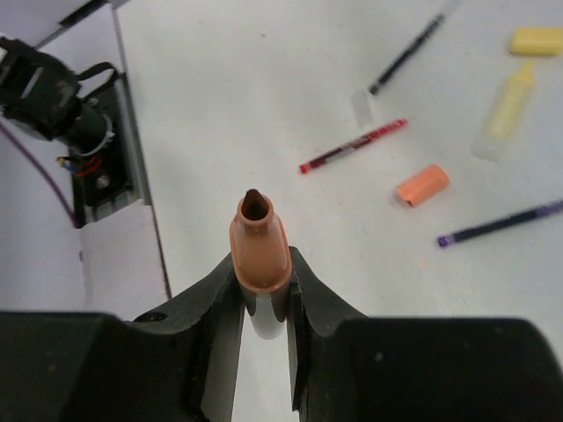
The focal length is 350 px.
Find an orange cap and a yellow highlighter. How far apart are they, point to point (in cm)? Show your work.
Orange cap: pixel (433, 179), depth ≈ 30.1 cm
Yellow highlighter: pixel (491, 144), depth ≈ 30.2 cm
Gap across the image ≈ 6.2 cm
Depth gap = 30.2 − 30.1 = 0.1 cm
Straight-line distance = √(gap across the image² + depth gap²) = √(6.2² + 0.1²) = 6.2 cm
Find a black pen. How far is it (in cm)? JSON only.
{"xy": [435, 24], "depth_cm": 36.6}
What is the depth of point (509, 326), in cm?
3.4
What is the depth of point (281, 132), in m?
0.390
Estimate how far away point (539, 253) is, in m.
0.269
